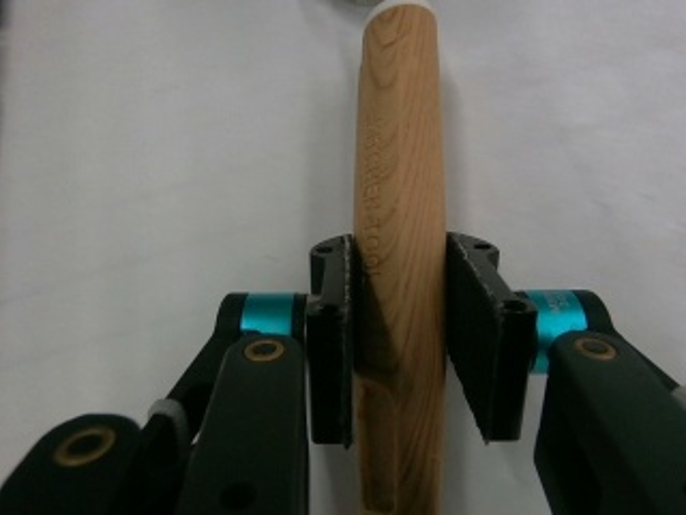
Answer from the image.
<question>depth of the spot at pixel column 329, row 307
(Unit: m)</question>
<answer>0.070m.</answer>
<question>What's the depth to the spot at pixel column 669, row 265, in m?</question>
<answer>0.108m.</answer>
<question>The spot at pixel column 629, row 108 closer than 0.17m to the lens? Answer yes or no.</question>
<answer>Yes.</answer>
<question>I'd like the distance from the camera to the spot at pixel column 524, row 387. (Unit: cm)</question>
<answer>6.9cm.</answer>
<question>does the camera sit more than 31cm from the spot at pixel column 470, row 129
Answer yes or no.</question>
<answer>No.</answer>
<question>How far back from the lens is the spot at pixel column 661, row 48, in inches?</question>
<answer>5.2in.</answer>
